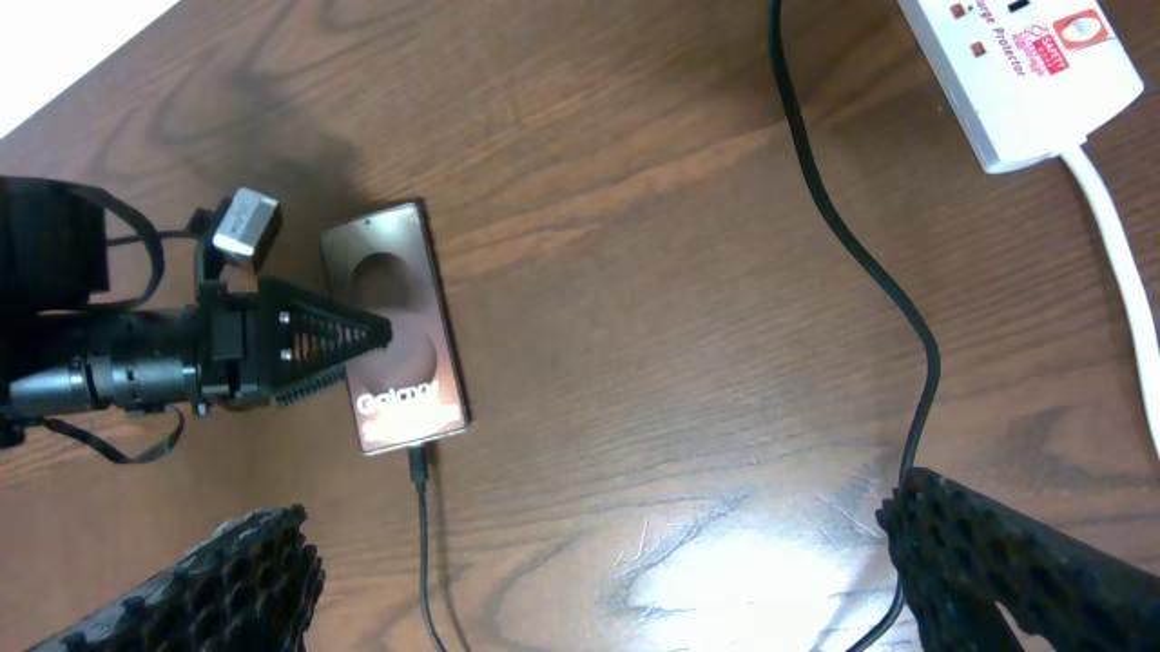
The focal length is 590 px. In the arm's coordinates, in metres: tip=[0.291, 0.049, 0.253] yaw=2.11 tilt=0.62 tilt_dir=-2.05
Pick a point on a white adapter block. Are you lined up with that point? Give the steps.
White adapter block: pixel (1037, 75)
Spot straight below the gripper: (734, 421)
Offset right in the picture: about 0.145 m
Offset up in the picture: about 0.168 m
Picture right, in the arm's axes = (cos(yaw), sin(yaw)) = (cos(2.11), sin(2.11)) = (-0.513, 0.858)
Picture up, in the arm's axes = (-sin(yaw), cos(yaw)) = (-0.858, -0.513)
Move = offset right * picture right + offset up * picture up = 0.145 * (-0.513, 0.858) + 0.168 * (-0.858, -0.513) = (-0.219, 0.038) m
New position = tip + move = (0.291, 0.049) + (-0.219, 0.038) = (0.072, 0.087) m
Distance to move = sqrt((-0.219)^2 + 0.038^2) = 0.222 m
Lined up (within 0.02 m)? 0.222 >= 0.02, so no
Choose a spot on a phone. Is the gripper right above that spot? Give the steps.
Phone: pixel (405, 386)
Spot straight below the gripper: (734, 421)
Offset right in the picture: about -0.223 m
Offset up in the picture: about 0.017 m
Picture right, in the arm's axes = (cos(yaw), sin(yaw)) = (cos(2.11), sin(2.11)) = (-0.513, 0.858)
Picture up, in the arm's axes = (-sin(yaw), cos(yaw)) = (-0.858, -0.513)
Move = offset right * picture right + offset up * picture up = -0.223 * (-0.513, 0.858) + 0.017 * (-0.858, -0.513) = (0.100, -0.200) m
New position = tip + move = (0.291, 0.049) + (0.100, -0.200) = (0.391, -0.151) m
Distance to move = sqrt(0.100^2 + (-0.200)^2) = 0.224 m
Lined up (within 0.02 m)? 0.224 >= 0.02, so no
